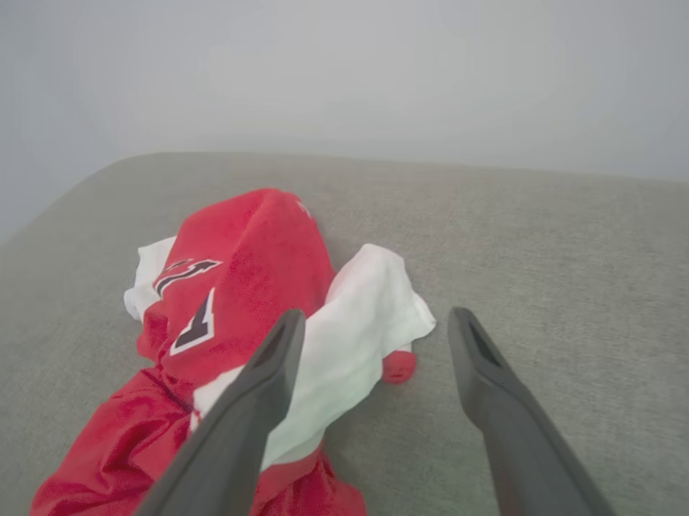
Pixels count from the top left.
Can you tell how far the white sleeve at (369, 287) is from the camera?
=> About 16.6 centimetres.
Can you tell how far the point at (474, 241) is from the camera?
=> About 25.8 centimetres.
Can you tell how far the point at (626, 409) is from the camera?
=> About 16.3 centimetres.
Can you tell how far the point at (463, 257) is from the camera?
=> About 25.0 centimetres.
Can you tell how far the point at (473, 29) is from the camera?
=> About 38.1 centimetres.
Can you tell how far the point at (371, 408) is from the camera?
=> About 19.7 centimetres.
